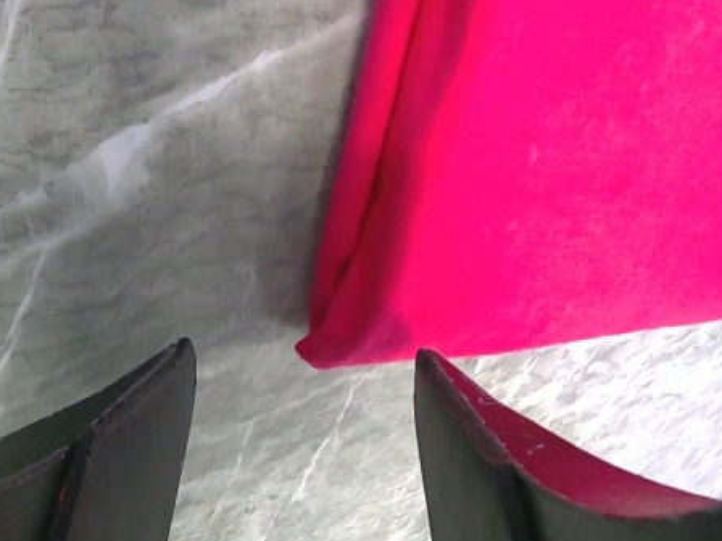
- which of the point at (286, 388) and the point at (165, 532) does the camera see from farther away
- The point at (286, 388)
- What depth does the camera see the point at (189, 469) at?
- 17.7 cm
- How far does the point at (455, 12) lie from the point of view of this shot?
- 13.3 cm
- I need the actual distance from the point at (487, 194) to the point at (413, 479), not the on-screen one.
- 13.0 cm
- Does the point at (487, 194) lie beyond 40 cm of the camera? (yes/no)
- No
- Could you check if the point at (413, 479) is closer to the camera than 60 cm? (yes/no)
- Yes
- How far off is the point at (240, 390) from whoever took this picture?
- 17.4 cm
